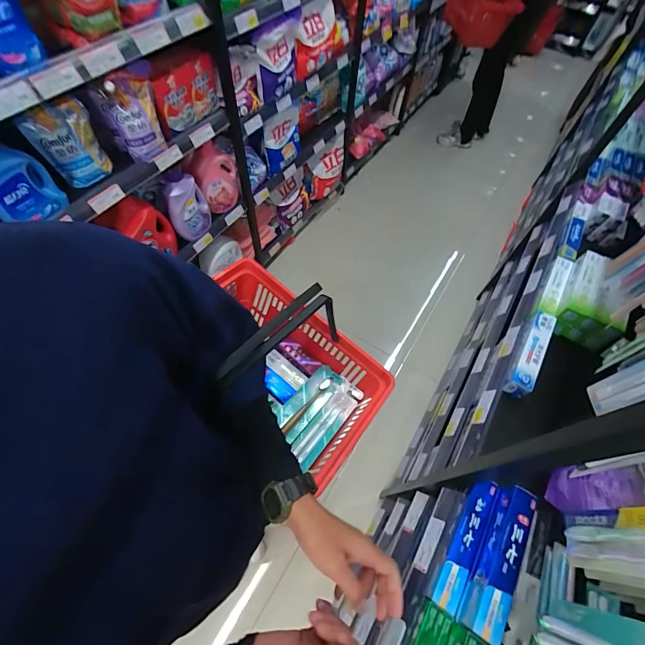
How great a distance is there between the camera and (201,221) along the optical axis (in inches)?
51.17

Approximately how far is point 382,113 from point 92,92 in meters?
1.828

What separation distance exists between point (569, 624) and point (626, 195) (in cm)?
122.3

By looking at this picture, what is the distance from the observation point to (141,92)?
875 millimetres

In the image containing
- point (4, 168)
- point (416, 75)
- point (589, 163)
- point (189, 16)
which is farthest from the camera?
point (416, 75)

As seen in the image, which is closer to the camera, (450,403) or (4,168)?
(4,168)

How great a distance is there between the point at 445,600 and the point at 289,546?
82.5 cm

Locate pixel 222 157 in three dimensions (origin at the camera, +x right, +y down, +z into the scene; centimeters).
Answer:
(-38.3, -63.2, 126.6)

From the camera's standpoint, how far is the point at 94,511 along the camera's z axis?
30.4cm

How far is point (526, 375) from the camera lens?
743 mm

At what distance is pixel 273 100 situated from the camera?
4.085ft

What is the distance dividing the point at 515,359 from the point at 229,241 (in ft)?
4.321

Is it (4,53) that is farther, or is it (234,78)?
(234,78)

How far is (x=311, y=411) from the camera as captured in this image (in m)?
0.680

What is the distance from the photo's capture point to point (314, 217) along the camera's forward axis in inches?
84.02

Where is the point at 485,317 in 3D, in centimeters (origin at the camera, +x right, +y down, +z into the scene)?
(70.0, -2.0, 142.1)

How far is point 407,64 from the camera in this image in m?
2.097

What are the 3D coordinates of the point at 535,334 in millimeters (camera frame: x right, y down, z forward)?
(522, 29, 811)

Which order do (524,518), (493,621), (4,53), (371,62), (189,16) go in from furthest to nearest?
(371,62) → (189,16) → (4,53) → (524,518) → (493,621)

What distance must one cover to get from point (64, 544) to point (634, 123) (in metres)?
1.728

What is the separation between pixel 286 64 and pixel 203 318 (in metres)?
1.281

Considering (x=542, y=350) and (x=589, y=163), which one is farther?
(x=589, y=163)

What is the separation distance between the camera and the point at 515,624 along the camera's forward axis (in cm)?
57.8
